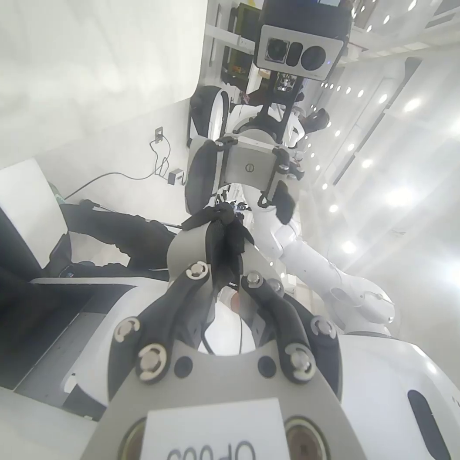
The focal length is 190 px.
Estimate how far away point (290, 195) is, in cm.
15.7
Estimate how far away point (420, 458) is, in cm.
23.4
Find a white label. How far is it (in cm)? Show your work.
Location: (247, 430)
Endpoints: (145, 429), (284, 429)
Span in the image = 284 - 145 = 139 px
Physical span ≈ 3.3 cm
Depth = focal length · physical span / span in the image = 190 · 3.3 / 139 = 4.5 cm
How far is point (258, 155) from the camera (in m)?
0.18
